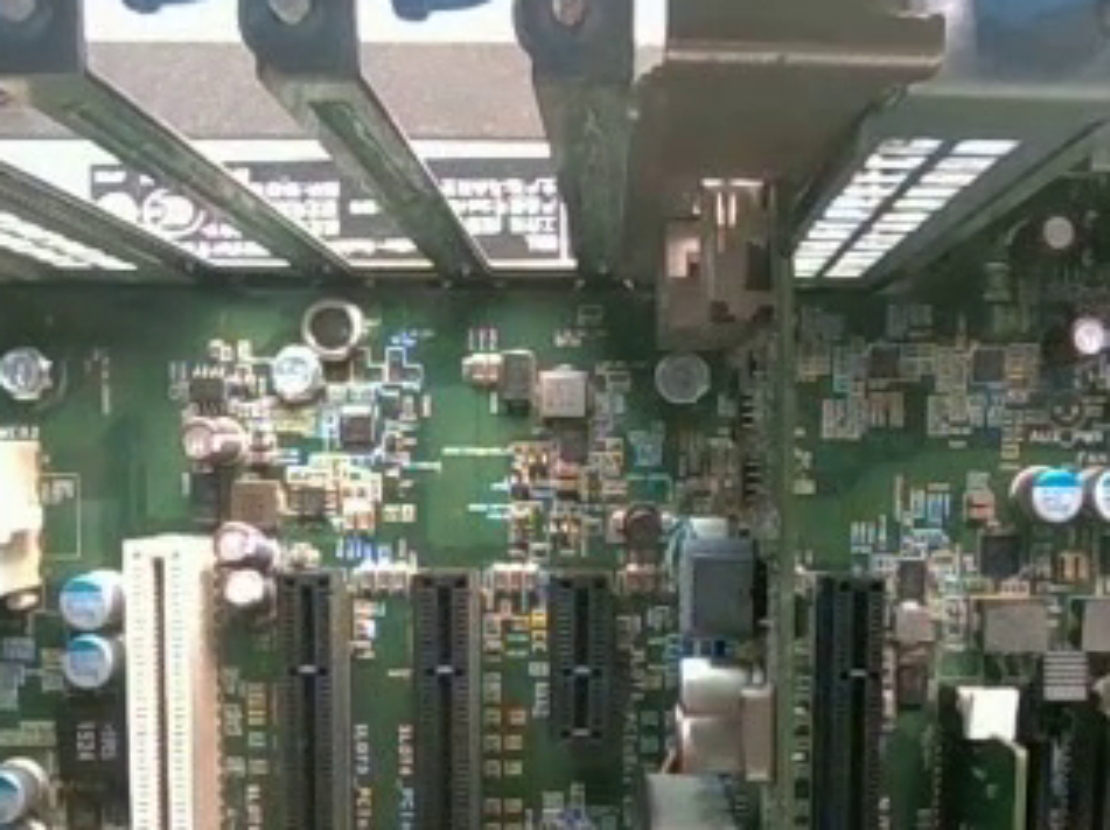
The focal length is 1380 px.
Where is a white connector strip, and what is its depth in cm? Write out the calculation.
Position in the image: (169, 569)
Endpoints: (130, 826), (218, 823)
Apparent size = sqrt((218 - 130)^2 + (826 - 823)^2) = 88 px
Actual size: about 1.3 cm
Depth = focal length * actual size / apparent size = 1380 * 1.3 / 88 = 20.4 cm
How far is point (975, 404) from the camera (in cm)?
21.0
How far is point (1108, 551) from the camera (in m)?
0.212
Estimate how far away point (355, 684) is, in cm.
21.4
